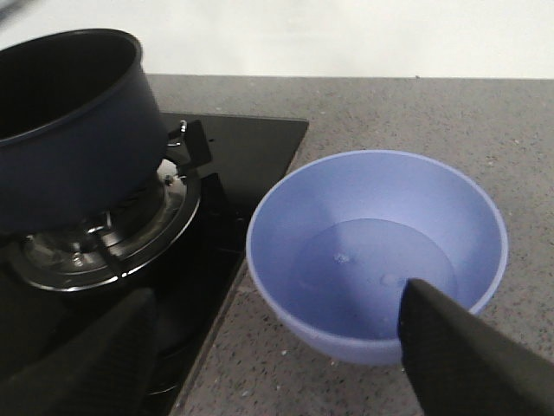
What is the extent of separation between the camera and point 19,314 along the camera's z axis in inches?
13.16

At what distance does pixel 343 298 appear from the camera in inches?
11.50

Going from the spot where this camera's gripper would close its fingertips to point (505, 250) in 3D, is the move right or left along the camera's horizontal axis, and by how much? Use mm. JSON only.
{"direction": "right", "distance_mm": 118}

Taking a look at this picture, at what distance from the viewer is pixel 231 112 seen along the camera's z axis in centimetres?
51.3

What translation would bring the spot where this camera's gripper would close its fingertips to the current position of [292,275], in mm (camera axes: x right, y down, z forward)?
(8, 22, 183)

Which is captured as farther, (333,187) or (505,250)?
(333,187)

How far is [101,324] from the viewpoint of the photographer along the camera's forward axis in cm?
9.1

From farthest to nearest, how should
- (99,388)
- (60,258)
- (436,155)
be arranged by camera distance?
(436,155) > (60,258) > (99,388)

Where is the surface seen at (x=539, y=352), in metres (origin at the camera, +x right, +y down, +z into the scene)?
(0.156, 0.092, 0.256)

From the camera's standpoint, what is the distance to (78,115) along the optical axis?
10.26 inches

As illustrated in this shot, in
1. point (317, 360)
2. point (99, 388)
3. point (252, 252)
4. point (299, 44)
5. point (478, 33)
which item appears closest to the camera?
point (99, 388)

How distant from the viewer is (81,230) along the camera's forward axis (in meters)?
0.337

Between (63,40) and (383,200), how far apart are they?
301 millimetres

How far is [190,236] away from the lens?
0.368m

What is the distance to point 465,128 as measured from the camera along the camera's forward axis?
41.9cm

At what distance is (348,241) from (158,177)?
0.619 ft

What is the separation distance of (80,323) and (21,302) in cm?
6.4

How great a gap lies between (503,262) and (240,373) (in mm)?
172

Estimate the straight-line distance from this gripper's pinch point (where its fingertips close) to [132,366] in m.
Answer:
0.041

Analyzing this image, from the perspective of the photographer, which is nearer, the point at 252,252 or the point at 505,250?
the point at 505,250

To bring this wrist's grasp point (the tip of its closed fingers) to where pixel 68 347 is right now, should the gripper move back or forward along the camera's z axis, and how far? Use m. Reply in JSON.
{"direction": "back", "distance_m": 0.034}

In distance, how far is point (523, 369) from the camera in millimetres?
71

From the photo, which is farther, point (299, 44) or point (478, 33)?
point (299, 44)

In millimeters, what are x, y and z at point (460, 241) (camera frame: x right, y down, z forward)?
(118, 28, 280)

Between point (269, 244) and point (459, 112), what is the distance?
0.895 ft

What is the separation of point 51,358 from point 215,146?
39.1 centimetres

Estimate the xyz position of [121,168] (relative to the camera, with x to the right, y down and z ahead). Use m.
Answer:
(-0.114, -0.022, 0.305)
